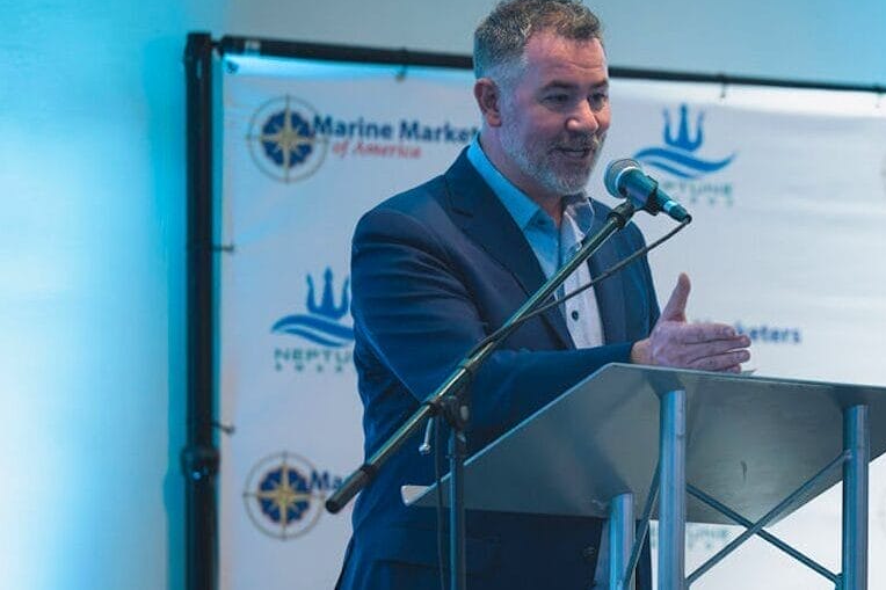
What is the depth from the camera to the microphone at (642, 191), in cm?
516.6
